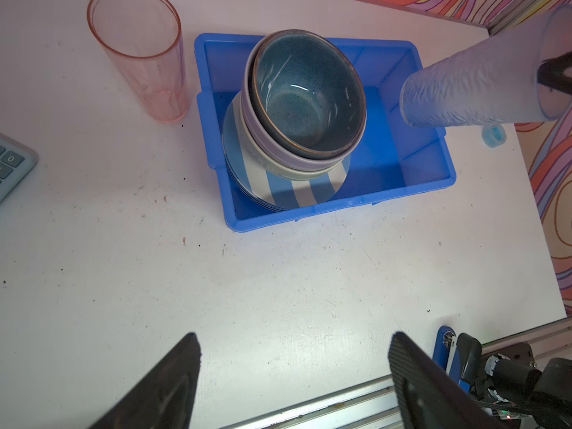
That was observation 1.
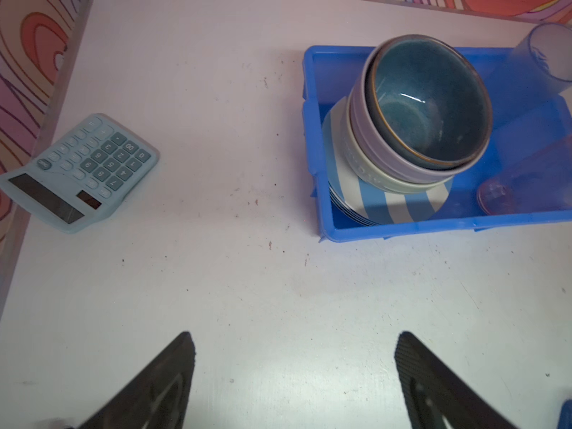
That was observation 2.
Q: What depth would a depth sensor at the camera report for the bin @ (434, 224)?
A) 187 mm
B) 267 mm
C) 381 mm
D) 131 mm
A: B
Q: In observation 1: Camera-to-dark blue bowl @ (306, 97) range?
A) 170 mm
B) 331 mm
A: B
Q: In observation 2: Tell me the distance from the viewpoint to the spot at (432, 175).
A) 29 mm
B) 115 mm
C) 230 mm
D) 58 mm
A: C
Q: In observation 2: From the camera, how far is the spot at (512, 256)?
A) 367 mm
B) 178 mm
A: A
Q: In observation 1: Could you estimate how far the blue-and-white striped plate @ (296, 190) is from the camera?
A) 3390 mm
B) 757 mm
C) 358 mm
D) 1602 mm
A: C
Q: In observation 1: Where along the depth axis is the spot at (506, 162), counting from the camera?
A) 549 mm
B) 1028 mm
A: A
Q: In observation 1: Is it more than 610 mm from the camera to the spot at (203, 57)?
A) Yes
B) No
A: B
